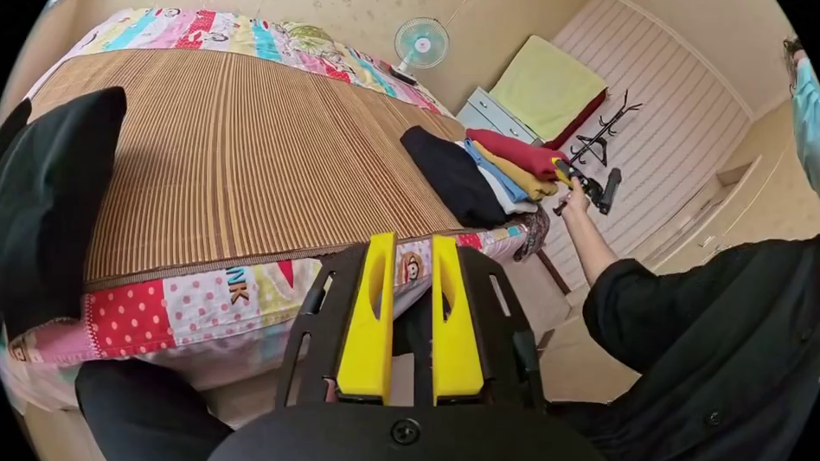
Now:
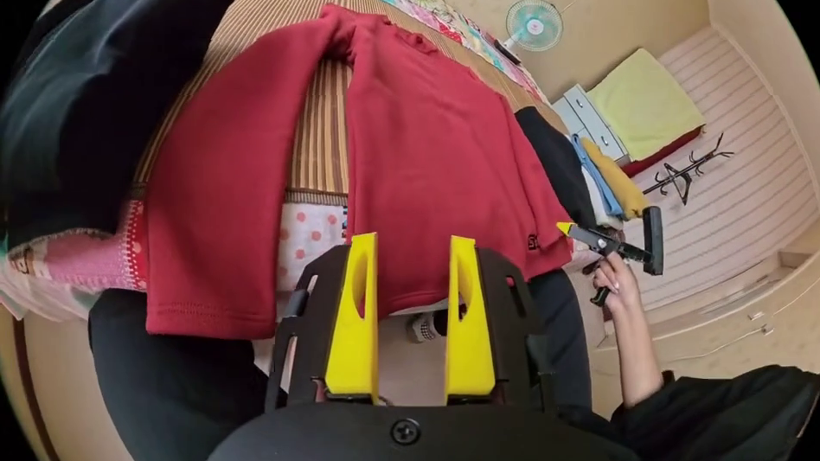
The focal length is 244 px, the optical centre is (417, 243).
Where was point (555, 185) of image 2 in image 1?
[446, 193]
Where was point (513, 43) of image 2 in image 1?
[406, 66]
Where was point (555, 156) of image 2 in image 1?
[445, 166]
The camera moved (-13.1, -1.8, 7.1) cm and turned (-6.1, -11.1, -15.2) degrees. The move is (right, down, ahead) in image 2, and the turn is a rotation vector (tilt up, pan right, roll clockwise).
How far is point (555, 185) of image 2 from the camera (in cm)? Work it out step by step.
In image 1: (446, 193)
Lens distortion: too large to triangulate
Depth ~ 66.5 cm
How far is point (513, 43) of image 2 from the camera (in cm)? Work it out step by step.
In image 1: (406, 66)
Lens distortion: too large to triangulate
Depth ~ 154.2 cm
